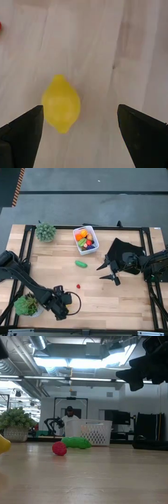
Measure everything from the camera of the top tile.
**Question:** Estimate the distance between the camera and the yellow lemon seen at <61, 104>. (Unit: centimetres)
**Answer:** Around 14.7 centimetres.

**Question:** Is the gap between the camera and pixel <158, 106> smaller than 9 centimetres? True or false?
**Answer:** False.

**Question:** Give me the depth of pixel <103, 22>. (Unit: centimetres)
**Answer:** Around 19.7 centimetres.

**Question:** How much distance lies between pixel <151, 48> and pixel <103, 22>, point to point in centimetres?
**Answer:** Around 7.0 centimetres.

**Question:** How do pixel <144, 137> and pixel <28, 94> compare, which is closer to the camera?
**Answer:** Pixel <144, 137>.

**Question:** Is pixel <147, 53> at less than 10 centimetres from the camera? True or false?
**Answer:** False.

